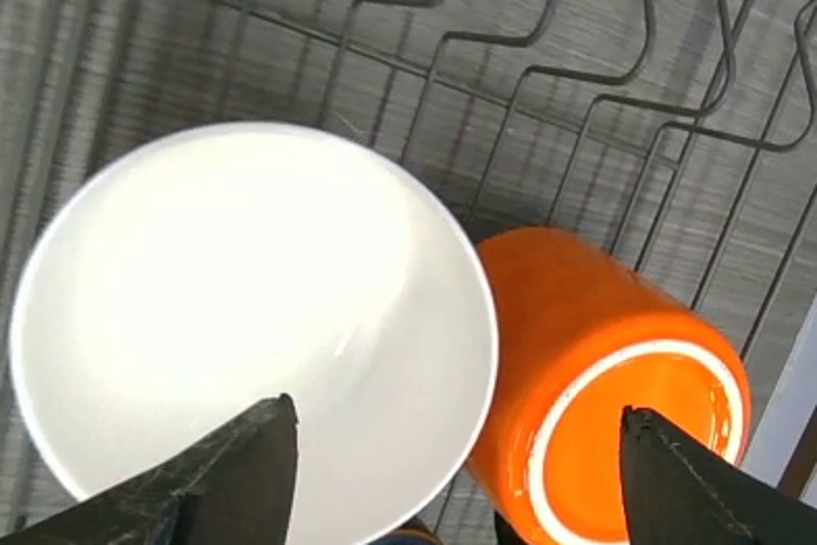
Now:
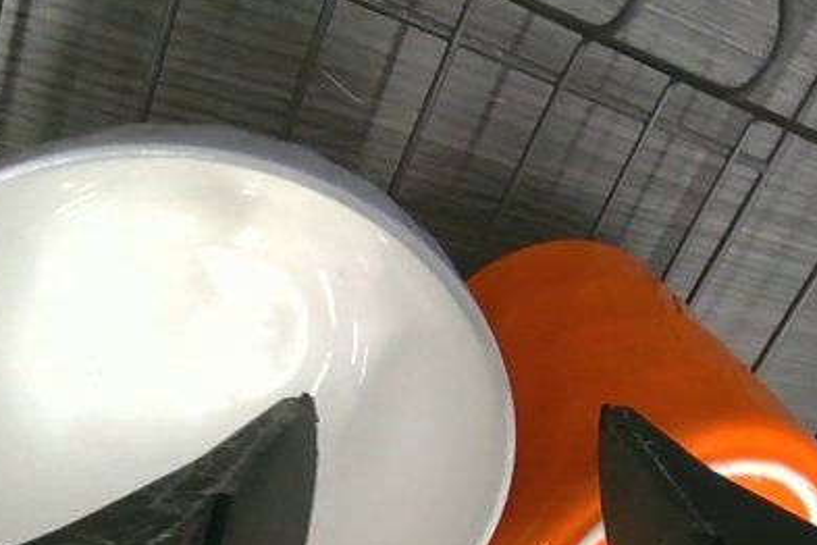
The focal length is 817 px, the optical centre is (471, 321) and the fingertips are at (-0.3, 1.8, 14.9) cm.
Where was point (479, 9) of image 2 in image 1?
[447, 56]
